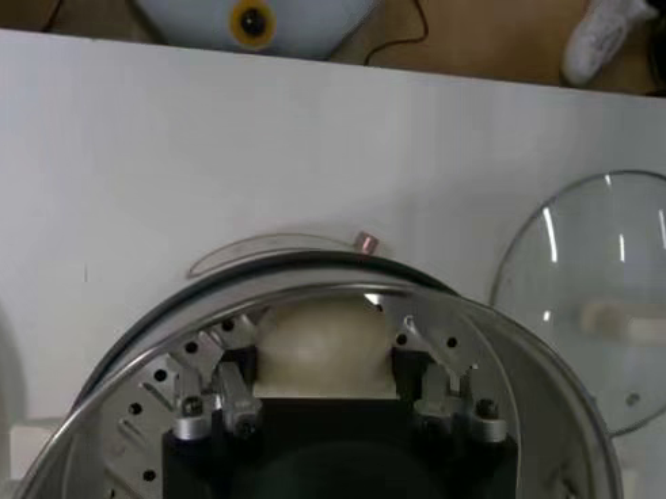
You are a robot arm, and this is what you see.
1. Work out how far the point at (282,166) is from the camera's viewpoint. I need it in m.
That's 0.376 metres.
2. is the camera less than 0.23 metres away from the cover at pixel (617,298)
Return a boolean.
False
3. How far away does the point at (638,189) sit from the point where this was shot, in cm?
46.6 centimetres from the camera.
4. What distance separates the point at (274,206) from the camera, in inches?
Somewhere near 14.9 inches.
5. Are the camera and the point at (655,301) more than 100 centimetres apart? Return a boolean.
False
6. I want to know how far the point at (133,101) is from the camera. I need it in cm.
Approximately 33.9 centimetres.
